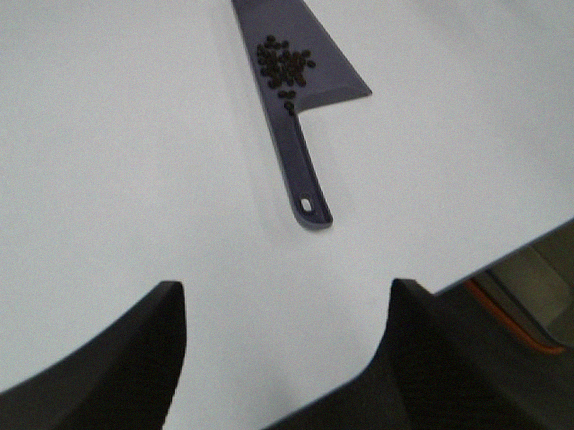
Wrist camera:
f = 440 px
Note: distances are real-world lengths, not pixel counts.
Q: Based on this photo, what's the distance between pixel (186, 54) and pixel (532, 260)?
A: 88.6 cm.
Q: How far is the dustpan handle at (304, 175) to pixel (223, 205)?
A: 8.1 cm.
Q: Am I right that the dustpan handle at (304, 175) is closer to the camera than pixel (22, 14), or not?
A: Yes.
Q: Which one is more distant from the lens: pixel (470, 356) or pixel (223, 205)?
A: Pixel (223, 205).
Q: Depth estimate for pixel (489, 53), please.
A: 49.8 cm.
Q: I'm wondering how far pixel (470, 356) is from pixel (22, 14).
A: 64.4 cm.
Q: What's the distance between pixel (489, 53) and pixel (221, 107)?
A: 30.3 cm.
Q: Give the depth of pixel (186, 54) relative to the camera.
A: 51.0 cm.
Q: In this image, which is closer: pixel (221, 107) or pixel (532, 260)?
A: Pixel (221, 107).
